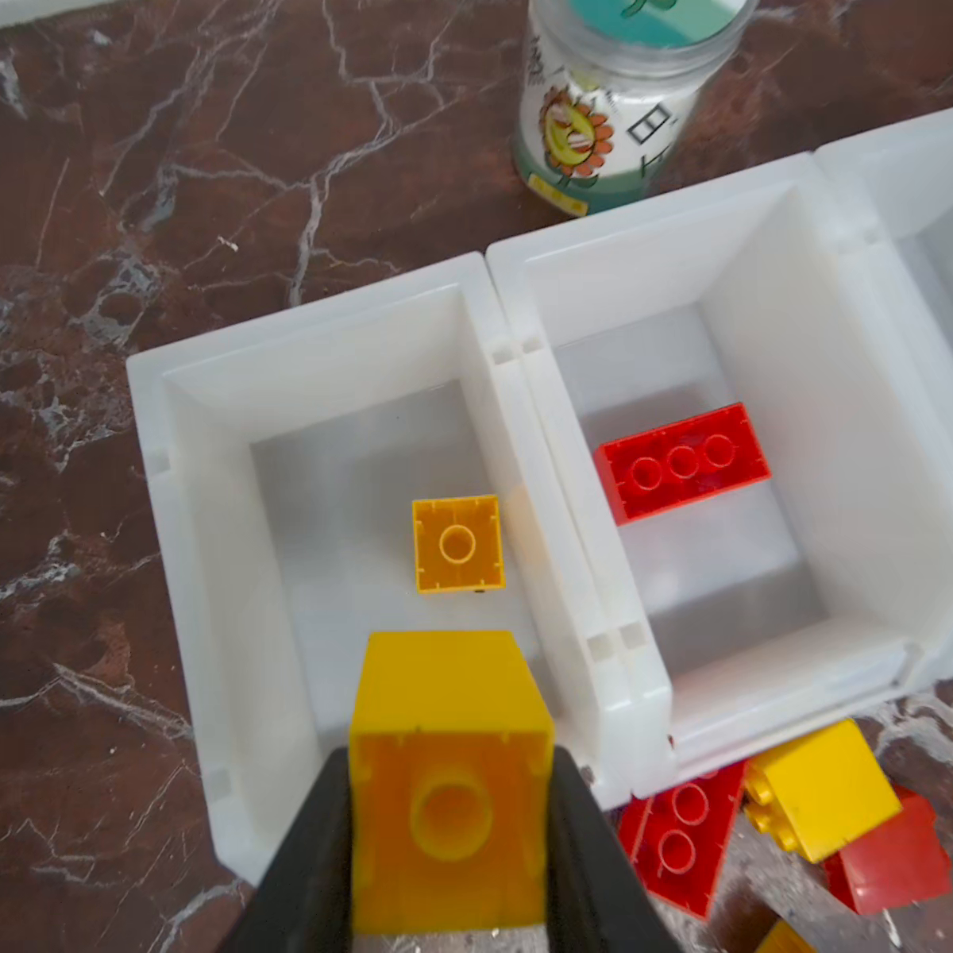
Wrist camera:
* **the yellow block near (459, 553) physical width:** 3.2 cm.
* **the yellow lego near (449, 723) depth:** 7.9 cm.
